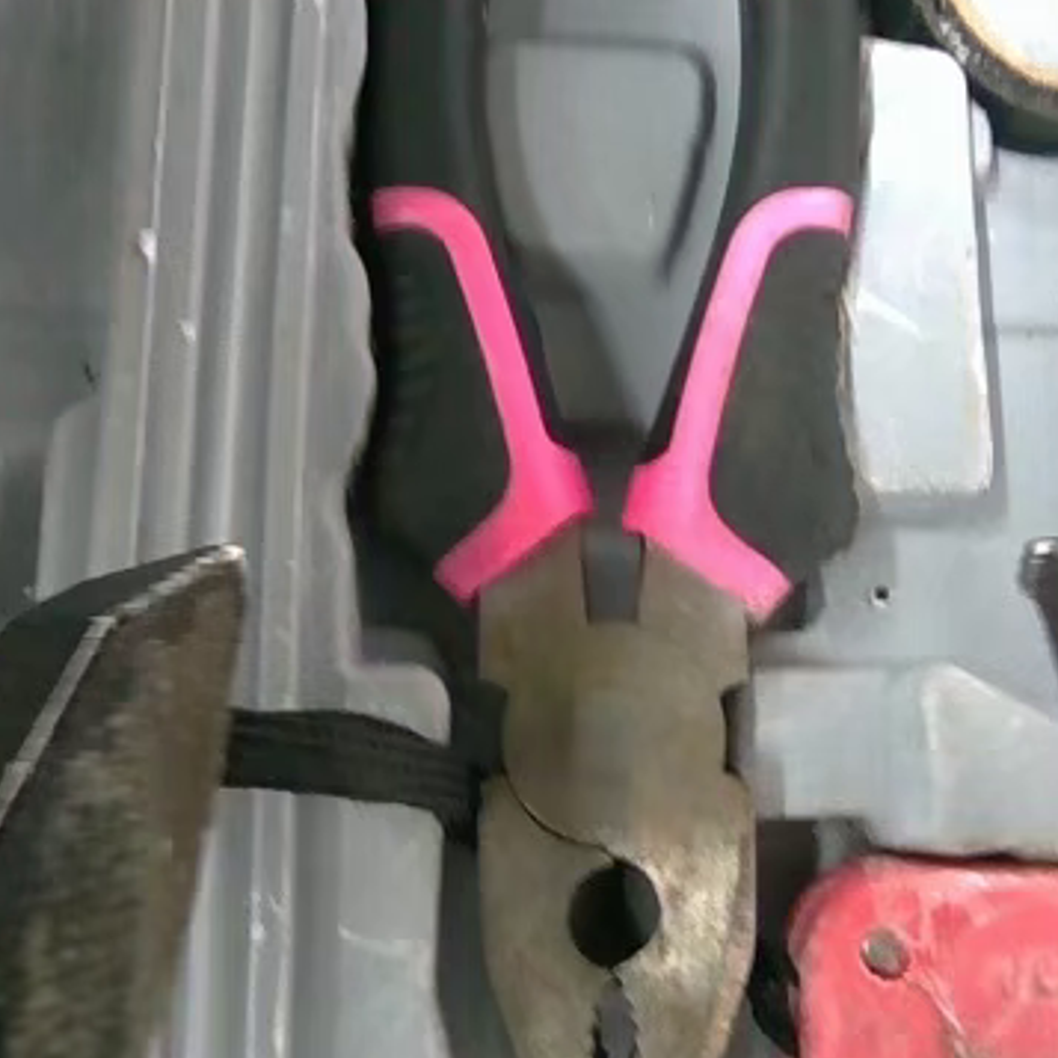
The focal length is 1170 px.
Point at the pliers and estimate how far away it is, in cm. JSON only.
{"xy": [617, 816], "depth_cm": 10.8}
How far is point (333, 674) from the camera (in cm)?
11.1
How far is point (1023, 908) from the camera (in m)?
0.111
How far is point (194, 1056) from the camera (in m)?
0.103
